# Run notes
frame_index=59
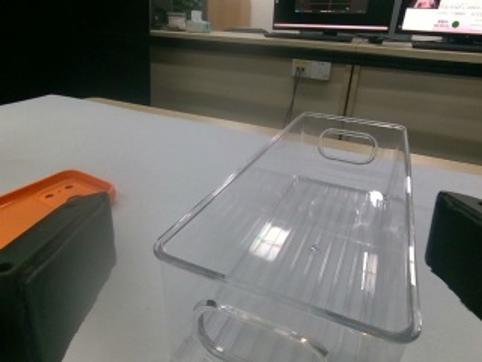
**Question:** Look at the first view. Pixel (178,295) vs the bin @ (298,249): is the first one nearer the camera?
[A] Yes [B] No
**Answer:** [A] Yes

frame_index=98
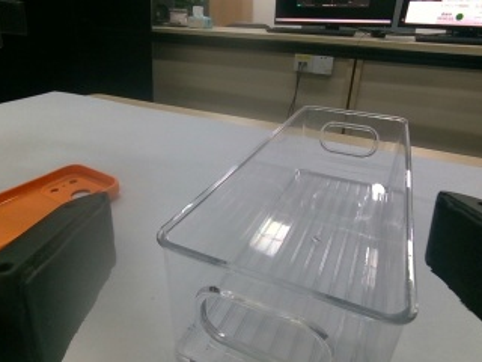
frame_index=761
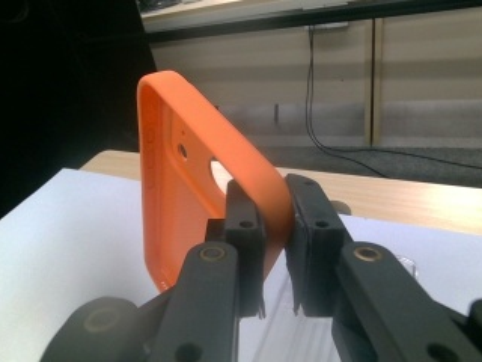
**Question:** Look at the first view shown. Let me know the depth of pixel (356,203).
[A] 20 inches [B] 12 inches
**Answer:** [B] 12 inches

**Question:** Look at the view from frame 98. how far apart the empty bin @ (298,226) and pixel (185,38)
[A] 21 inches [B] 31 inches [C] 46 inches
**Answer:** [C] 46 inches

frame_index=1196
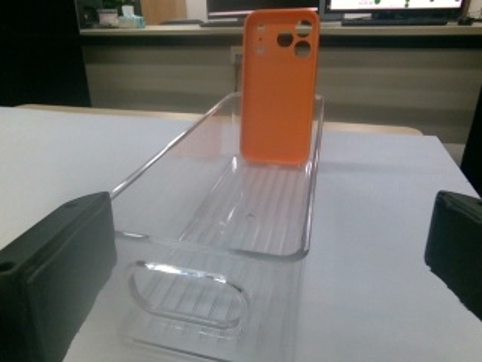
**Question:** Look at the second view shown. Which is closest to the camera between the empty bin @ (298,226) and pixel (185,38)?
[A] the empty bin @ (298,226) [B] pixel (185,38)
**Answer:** [A] the empty bin @ (298,226)

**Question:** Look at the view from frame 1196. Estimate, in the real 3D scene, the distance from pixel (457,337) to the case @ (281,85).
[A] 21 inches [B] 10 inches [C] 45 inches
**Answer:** [B] 10 inches

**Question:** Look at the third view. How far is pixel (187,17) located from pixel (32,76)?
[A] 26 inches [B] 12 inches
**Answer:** [A] 26 inches

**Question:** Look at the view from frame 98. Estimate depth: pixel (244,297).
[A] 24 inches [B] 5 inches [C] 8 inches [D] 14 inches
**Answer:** [B] 5 inches

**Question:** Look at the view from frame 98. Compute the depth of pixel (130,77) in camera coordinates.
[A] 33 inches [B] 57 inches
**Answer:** [B] 57 inches

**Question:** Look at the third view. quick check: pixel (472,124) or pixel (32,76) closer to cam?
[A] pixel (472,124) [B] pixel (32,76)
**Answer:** [B] pixel (32,76)

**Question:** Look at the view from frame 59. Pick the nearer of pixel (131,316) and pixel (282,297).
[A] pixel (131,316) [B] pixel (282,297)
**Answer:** [B] pixel (282,297)

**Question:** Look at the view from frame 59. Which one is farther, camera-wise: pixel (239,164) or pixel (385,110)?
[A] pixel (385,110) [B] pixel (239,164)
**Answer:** [A] pixel (385,110)

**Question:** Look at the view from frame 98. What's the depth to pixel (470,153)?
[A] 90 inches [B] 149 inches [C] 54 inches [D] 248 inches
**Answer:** [C] 54 inches

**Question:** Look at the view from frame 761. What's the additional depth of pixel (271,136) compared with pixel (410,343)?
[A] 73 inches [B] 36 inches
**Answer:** [A] 73 inches

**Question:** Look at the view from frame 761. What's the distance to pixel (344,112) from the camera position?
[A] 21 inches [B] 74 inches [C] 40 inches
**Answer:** [B] 74 inches

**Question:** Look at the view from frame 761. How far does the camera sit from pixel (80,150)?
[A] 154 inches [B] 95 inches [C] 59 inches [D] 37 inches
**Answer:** [C] 59 inches

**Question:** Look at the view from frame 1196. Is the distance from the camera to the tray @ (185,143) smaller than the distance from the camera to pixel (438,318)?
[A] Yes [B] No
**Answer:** [B] No

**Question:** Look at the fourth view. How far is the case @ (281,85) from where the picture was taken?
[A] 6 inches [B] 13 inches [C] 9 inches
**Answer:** [B] 13 inches

